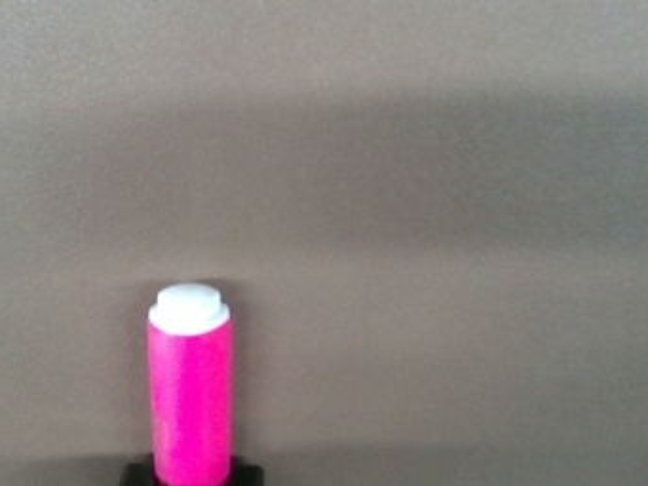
range to the spot at (95, 344)	0.148 m
the spot at (493, 382) camera depth	0.158 m
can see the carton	no
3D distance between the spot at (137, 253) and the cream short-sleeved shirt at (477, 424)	not found
magenta pen pixel	(189, 395)
